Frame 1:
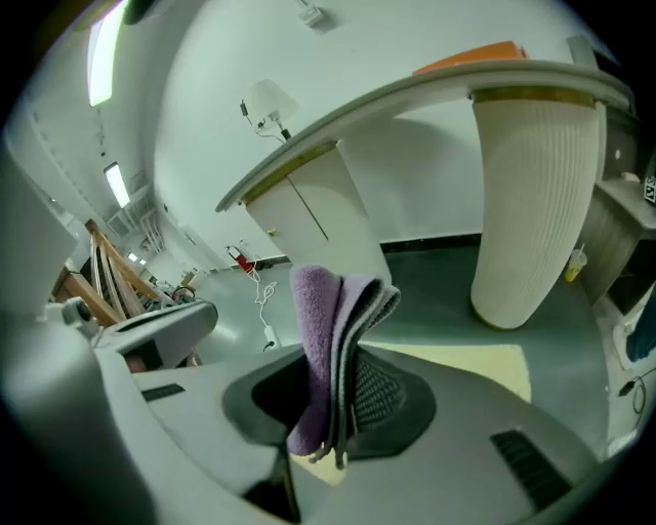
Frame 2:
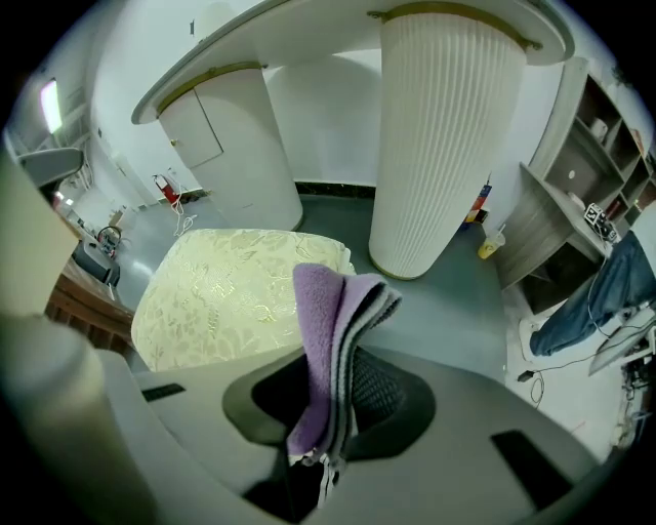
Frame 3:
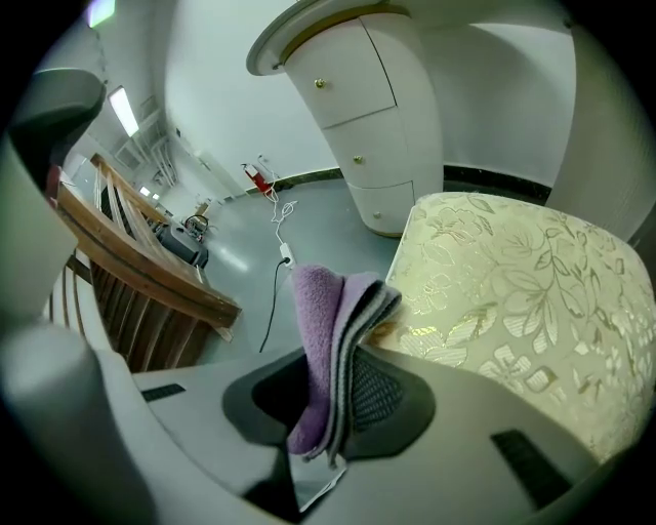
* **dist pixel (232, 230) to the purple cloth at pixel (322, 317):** 2.15m.
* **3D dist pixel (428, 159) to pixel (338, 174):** 0.88m.
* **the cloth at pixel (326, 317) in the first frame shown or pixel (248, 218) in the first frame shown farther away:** Pixel (248, 218) in the first frame shown.
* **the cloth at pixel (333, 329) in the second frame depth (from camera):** 0.09m.
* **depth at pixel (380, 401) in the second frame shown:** 0.06m.
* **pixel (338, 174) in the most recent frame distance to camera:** 1.11m.
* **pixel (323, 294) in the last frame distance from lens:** 0.09m.
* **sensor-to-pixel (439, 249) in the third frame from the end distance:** 0.81m.
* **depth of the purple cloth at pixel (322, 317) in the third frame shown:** 0.09m.
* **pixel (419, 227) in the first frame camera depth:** 0.78m.
